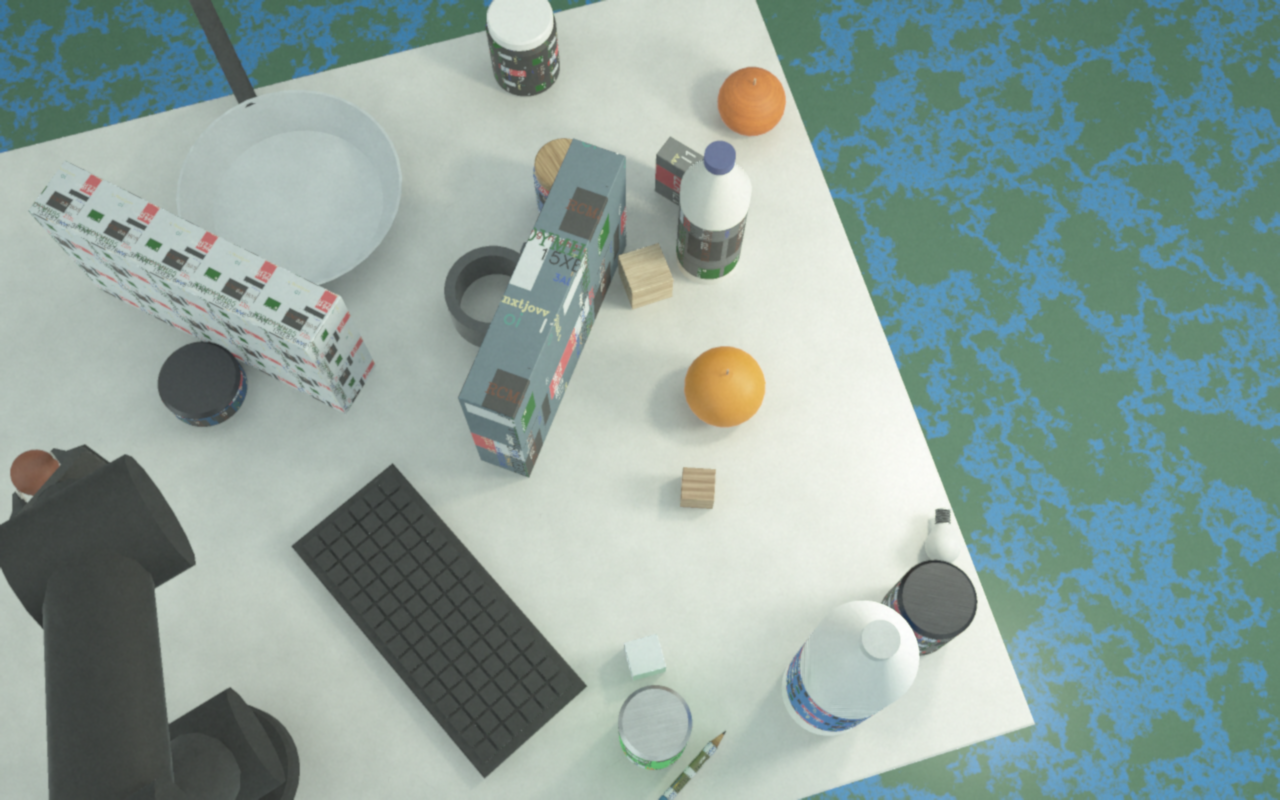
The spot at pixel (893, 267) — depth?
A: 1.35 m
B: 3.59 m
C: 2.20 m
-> C: 2.20 m
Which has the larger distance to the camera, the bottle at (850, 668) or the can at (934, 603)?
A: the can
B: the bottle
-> A: the can
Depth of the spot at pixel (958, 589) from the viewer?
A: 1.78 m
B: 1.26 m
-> B: 1.26 m
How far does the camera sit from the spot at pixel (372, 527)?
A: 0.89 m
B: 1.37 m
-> B: 1.37 m
